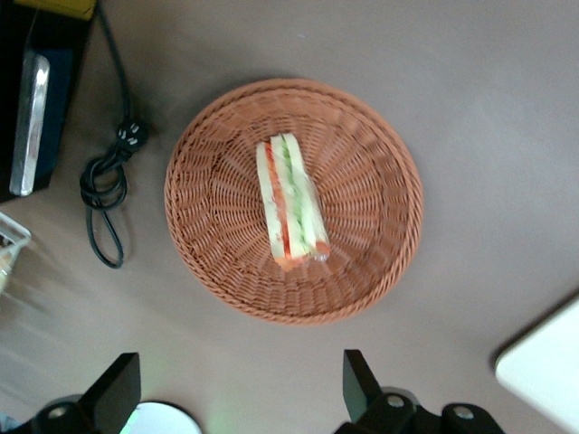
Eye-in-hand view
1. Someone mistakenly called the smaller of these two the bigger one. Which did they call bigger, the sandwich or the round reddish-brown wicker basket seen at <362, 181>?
the sandwich
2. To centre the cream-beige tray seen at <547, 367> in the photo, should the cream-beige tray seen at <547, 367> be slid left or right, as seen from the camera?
left
